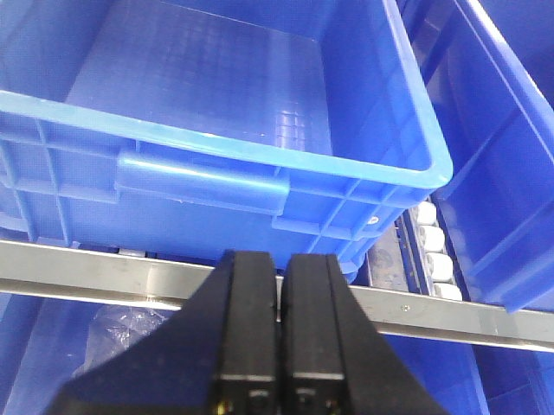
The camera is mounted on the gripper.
[request] Give me the difference in range between the spot at pixel (379, 61) and the spot at pixel (49, 193), the first being farther.
[reply] 13.1 cm
[request] What distance is there between the spot at pixel (290, 316) and the spot at pixel (49, 193)?
[reply] 24.7 cm
[request] Give me the range from the camera to the spot at pixel (382, 362).
[reply] 7.6 cm
[request] Using depth, how far is the spot at pixel (382, 362) from the spot at pixel (133, 68)?
[reply] 48.9 cm
[request] Which of these two is further from the camera: the spot at pixel (299, 221), the spot at pixel (133, 68)?
[reply] the spot at pixel (133, 68)
[request] What's the z-distance of the spot at pixel (290, 316) from the camera?
[reply] 9.0 cm
[request] Work out how far the spot at pixel (532, 15) is from the spot at pixel (379, 61).
[reply] 38.3 cm
